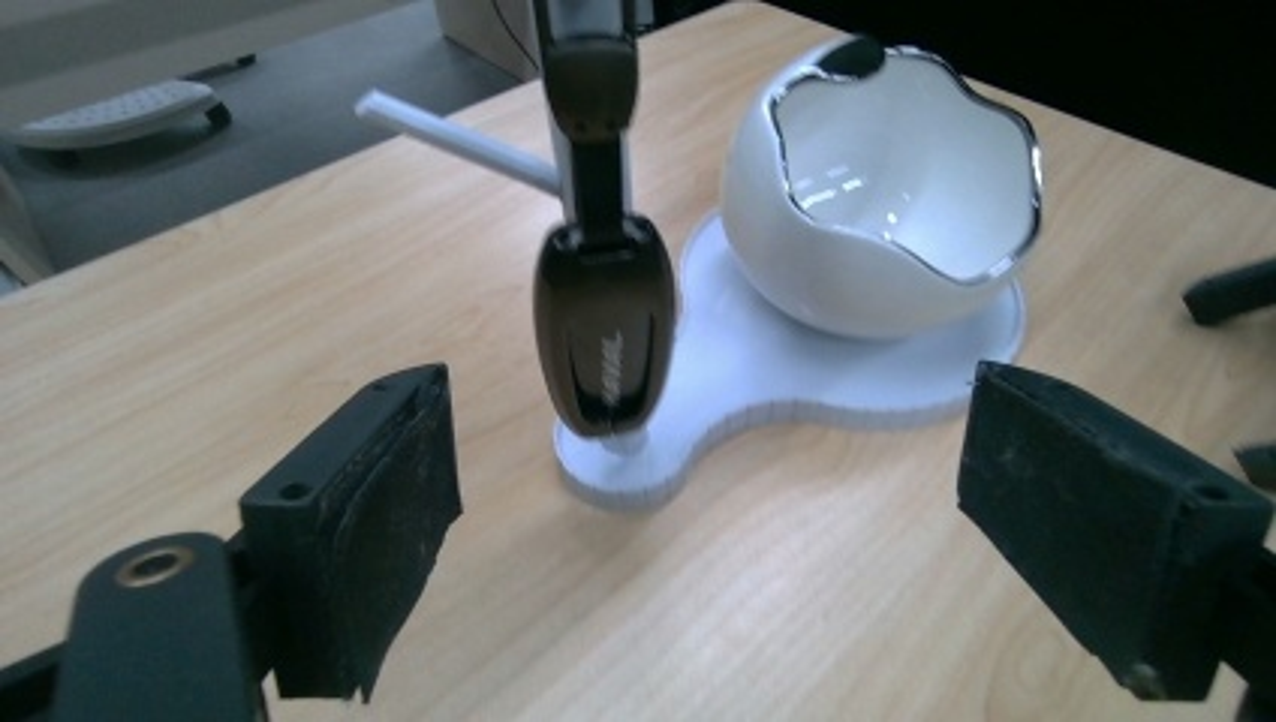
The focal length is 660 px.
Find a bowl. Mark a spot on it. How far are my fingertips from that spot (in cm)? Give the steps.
Where the fingertips would meet: at (694, 404), depth ≈ 11.4 cm
Bowl: at (883, 166), depth ≈ 32.6 cm
Forward = object depth - fingertip depth = 32.6 - 11.4 = 21.2 cm
Right of the fingertips ≈ 11.3 cm
Down from the fingertips ≈ -10.5 cm
Distance = sqrt(forward^2 + right^2 + down^2) = sqrt(21.2^2 + 11.3^2 + (-10.5)^2) = 26.2 cm
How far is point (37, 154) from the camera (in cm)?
154.0
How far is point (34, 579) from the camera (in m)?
0.249
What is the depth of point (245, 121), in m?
1.622
